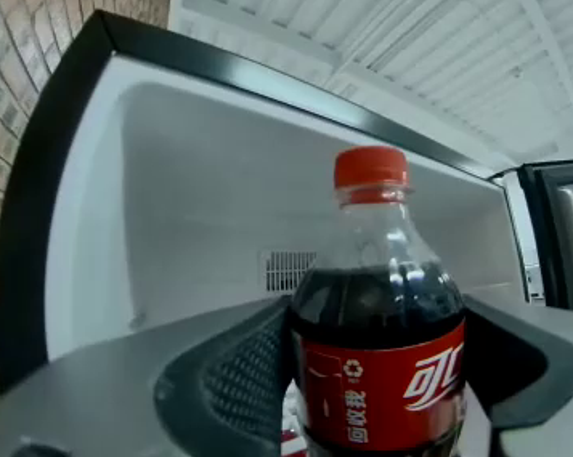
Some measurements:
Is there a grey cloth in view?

nope

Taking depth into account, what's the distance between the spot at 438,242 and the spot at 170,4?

166.6 cm

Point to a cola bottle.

381,369

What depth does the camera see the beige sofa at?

no beige sofa in view

